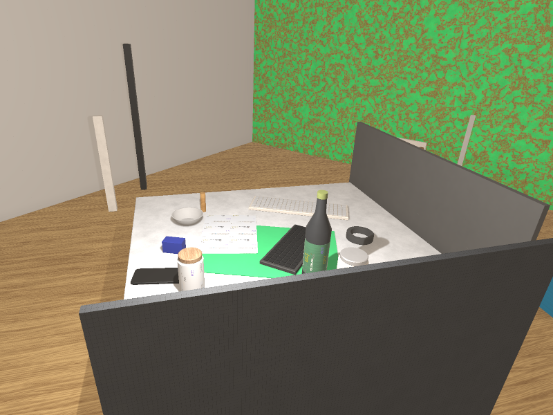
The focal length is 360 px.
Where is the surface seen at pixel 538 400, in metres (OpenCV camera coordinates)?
(1.165, 0.855, 1.598)

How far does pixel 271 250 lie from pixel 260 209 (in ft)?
1.137

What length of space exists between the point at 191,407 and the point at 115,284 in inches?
63.97

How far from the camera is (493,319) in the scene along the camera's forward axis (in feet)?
3.158

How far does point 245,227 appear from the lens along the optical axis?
1427 millimetres

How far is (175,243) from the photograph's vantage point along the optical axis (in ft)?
4.013

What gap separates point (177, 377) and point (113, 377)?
11.9 cm

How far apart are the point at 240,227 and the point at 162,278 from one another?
40.9 centimetres

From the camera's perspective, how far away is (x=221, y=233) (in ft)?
4.524

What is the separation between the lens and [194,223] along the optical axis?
4.623 ft

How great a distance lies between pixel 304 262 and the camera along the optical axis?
1.096 meters

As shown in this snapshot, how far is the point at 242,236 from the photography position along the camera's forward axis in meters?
1.363

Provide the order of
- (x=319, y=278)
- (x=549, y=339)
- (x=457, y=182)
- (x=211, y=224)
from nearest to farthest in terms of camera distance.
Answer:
(x=319, y=278) < (x=457, y=182) < (x=211, y=224) < (x=549, y=339)

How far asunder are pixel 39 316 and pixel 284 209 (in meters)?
1.465

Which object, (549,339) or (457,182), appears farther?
(549,339)

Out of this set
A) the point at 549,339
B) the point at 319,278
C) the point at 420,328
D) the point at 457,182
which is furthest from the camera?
the point at 549,339

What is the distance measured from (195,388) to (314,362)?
266 mm

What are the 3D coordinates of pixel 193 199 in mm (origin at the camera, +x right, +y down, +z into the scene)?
(-383, -37, 1656)

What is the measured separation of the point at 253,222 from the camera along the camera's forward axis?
1473 mm

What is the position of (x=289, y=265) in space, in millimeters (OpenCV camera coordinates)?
(42, 190, 1173)

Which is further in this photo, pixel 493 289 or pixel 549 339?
pixel 549 339

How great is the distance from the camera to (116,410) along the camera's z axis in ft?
2.342
